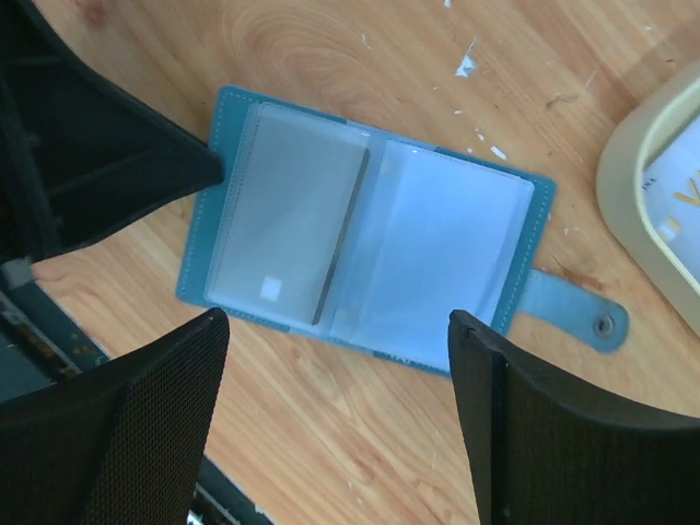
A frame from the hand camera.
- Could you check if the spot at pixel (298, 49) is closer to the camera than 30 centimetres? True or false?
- true
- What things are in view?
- Card holder, cream container, gripper fingers, wood-grain surface, white scraps
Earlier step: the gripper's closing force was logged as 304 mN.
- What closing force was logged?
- 304 mN
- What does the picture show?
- An open teal card holder with clear sleeves lies on a wood-grain surface between dark gripper fingers, with part of a cream container at the right.
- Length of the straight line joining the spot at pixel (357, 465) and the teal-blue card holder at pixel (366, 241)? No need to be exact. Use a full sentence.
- As the crow flies, the spot at pixel (357, 465) to the teal-blue card holder at pixel (366, 241) is 12 centimetres.
